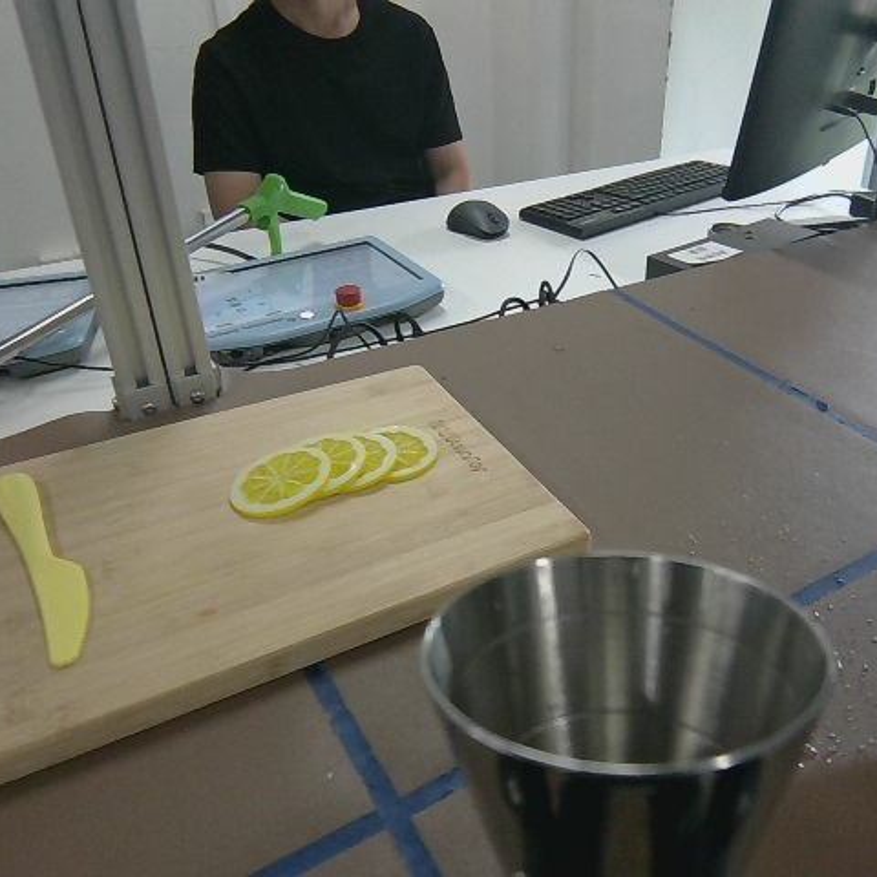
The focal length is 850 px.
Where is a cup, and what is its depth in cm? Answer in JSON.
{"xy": [627, 698], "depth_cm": 16.1}
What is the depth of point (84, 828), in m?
0.335
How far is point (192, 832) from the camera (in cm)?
33.4
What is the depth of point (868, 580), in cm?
45.7
